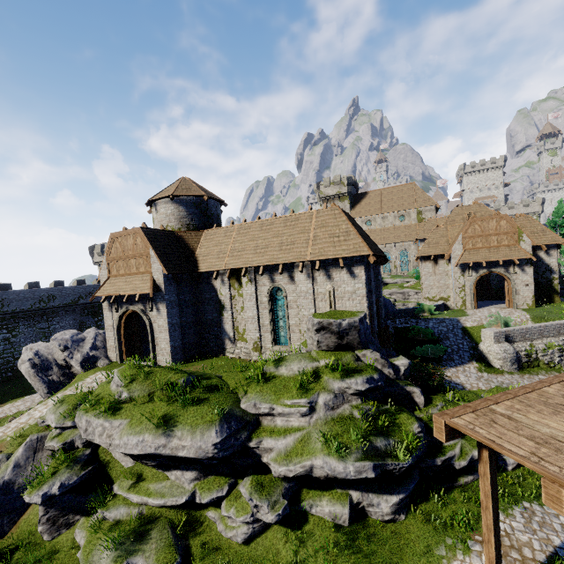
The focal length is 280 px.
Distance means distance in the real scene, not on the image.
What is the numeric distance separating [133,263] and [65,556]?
566 inches

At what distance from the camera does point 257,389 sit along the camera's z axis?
1166 centimetres

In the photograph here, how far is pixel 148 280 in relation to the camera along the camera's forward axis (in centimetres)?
1791

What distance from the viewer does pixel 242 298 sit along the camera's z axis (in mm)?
18891

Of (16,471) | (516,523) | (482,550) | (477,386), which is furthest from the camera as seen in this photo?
(477,386)

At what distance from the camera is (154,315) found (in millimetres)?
18344

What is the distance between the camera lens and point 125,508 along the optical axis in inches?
415

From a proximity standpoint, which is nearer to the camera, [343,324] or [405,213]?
[343,324]

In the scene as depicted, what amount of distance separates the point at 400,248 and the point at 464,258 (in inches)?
895

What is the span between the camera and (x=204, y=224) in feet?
73.2

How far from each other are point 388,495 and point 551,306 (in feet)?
91.0

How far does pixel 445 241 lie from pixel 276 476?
102 ft

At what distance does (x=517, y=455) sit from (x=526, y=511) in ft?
28.7

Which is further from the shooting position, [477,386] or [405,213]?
[405,213]

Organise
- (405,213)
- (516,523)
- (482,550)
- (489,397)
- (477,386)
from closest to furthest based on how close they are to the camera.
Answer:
1. (489,397)
2. (482,550)
3. (516,523)
4. (477,386)
5. (405,213)

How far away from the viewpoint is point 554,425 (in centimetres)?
598

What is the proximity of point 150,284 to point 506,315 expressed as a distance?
28.8 m

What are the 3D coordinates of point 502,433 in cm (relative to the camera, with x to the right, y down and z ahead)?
(459, 314, 586)

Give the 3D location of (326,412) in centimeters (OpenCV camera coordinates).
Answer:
(171, 504, 1086)

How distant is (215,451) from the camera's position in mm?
9656

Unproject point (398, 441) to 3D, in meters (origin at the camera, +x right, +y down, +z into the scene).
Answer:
(4.38, 5.97, 10.58)

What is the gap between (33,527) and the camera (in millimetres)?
10859

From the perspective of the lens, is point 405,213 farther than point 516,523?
Yes
